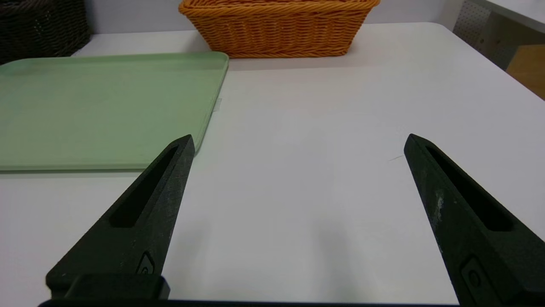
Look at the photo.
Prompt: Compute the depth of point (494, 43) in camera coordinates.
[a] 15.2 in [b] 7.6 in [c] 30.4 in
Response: [c] 30.4 in

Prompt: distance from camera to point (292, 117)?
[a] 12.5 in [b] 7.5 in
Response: [a] 12.5 in

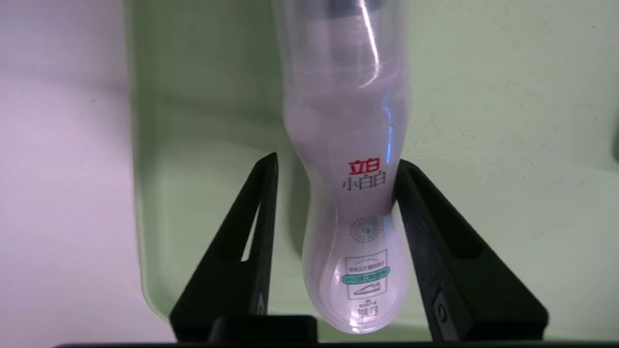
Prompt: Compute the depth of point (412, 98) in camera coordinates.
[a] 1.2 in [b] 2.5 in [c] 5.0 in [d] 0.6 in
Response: [c] 5.0 in

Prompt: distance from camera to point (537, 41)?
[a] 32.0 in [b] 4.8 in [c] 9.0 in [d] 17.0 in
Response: [b] 4.8 in

